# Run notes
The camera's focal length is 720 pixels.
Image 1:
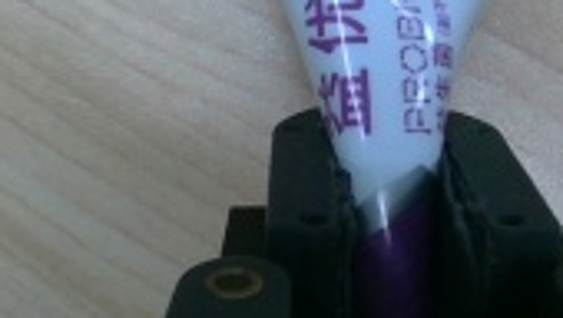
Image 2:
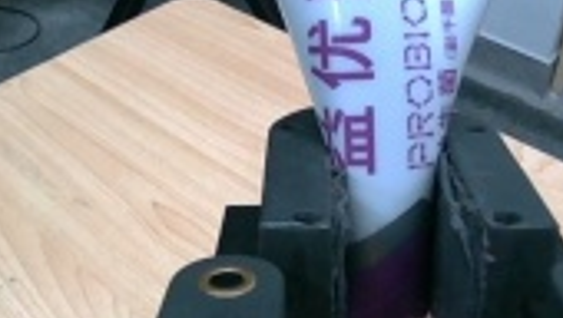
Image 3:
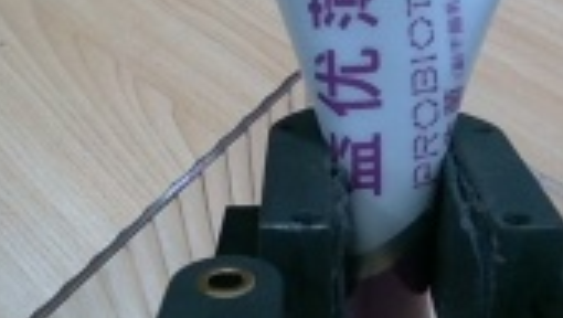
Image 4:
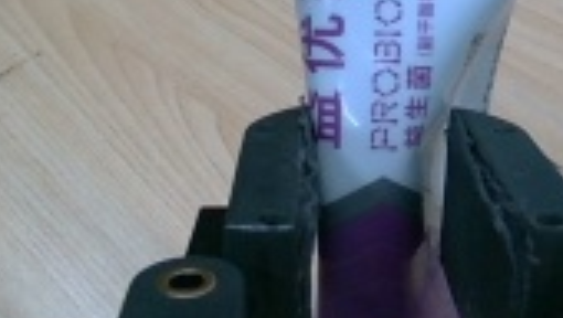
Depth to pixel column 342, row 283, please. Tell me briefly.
It's roughly 9.1 centimeters from the lens.

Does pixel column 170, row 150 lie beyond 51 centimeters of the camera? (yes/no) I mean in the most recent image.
no

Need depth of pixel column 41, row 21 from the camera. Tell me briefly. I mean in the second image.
About 171.2 centimeters.

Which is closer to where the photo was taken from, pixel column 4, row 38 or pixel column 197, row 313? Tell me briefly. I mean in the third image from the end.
It looks like pixel column 197, row 313 is nearer.

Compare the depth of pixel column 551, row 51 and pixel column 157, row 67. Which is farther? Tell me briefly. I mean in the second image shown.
Pixel column 551, row 51 is farther.

